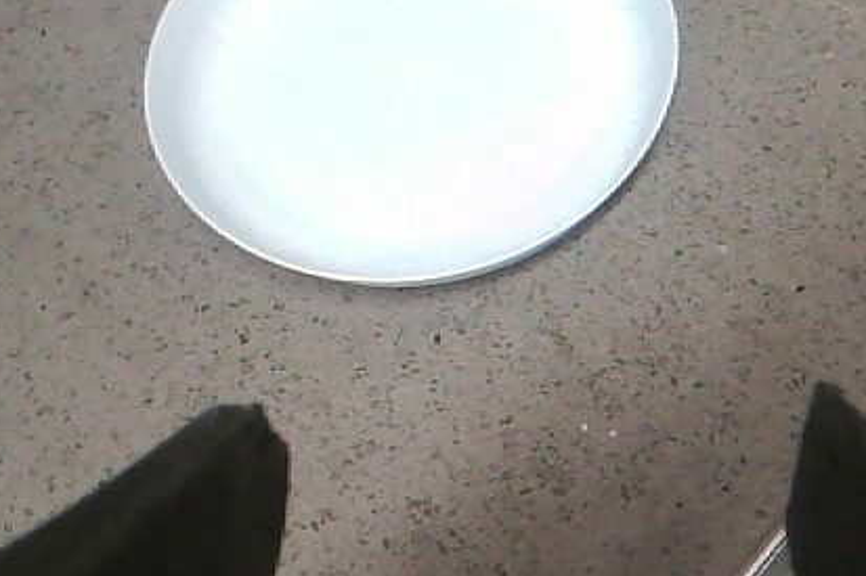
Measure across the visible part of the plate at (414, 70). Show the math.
Physical span ~ 18.3 cm
Opposite edges: (145, 72), (676, 72)
Span in the image = 676 - 145 = 531 px
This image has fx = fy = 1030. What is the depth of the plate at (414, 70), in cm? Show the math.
Depth = focal length * physical span / span in the image = 1030 * 18.3 / 531 = 35.5 cm
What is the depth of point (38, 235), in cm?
35.1
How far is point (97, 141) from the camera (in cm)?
36.9
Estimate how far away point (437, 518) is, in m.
0.296
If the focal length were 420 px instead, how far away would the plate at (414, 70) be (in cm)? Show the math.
Depth = focal length * physical span / span in the image = 420 * 18.3 / 531 = 14.5 cm
